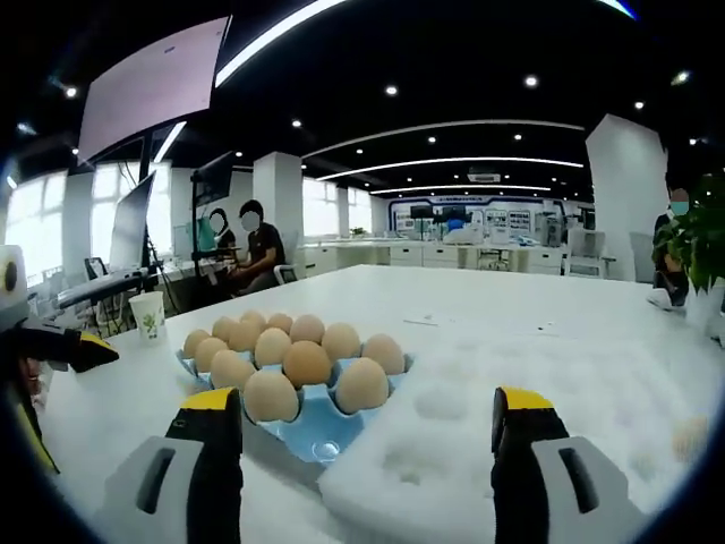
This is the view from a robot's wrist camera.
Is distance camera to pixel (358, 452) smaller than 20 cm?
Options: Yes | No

Yes

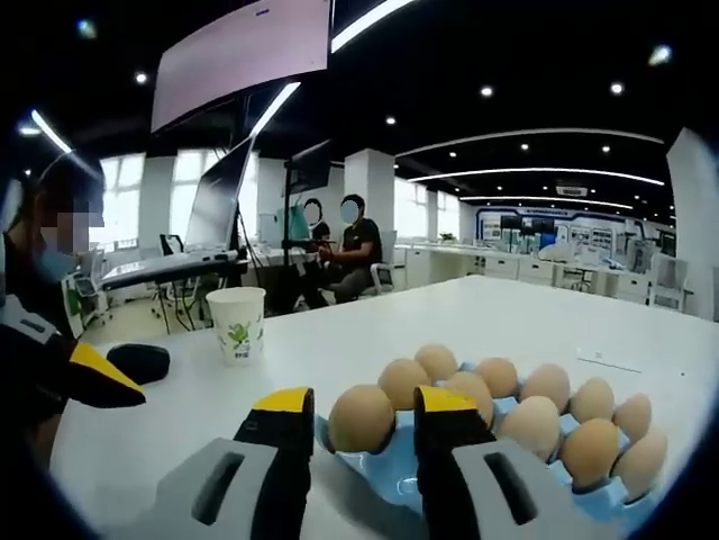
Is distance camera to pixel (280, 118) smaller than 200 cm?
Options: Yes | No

No

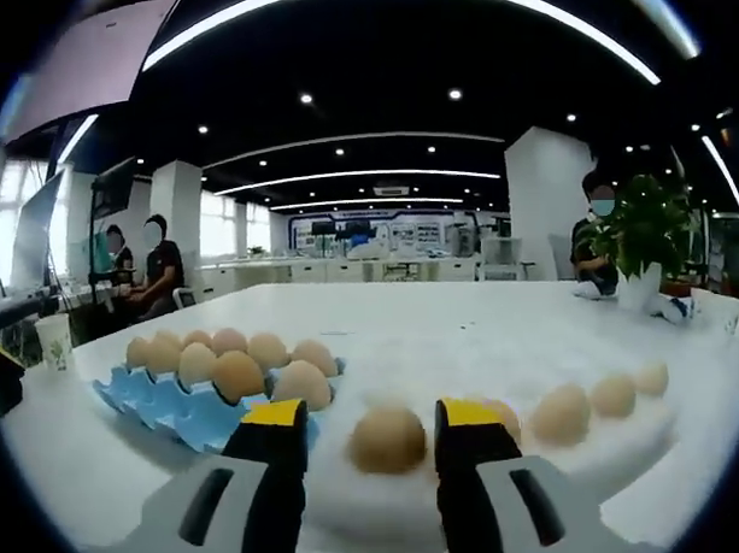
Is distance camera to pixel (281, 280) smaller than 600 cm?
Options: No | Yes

Yes

